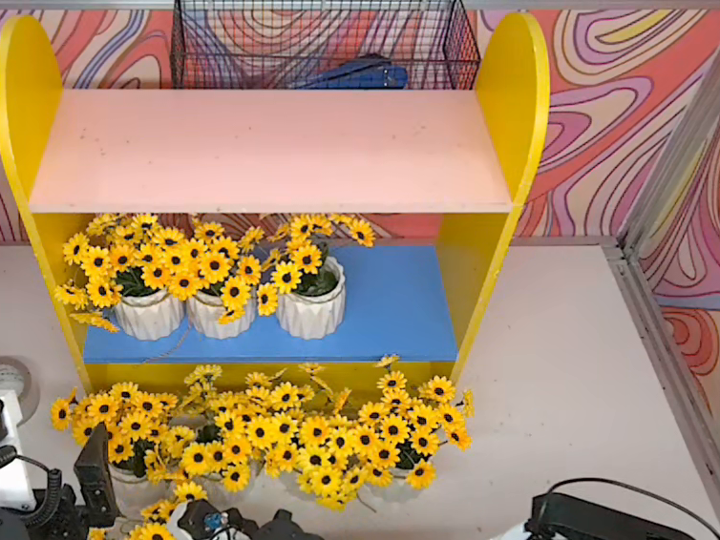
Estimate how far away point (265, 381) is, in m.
0.913
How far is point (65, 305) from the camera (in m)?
0.817
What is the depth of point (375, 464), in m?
0.829
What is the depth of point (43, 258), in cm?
75.6
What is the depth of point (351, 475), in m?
0.810
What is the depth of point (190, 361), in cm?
90.5
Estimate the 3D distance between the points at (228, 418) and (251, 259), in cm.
19.0
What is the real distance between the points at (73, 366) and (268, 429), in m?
0.281
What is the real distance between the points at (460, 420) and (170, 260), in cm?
39.0
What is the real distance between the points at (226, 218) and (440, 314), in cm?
44.0
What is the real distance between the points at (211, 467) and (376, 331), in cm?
28.3
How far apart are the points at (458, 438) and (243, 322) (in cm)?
30.3
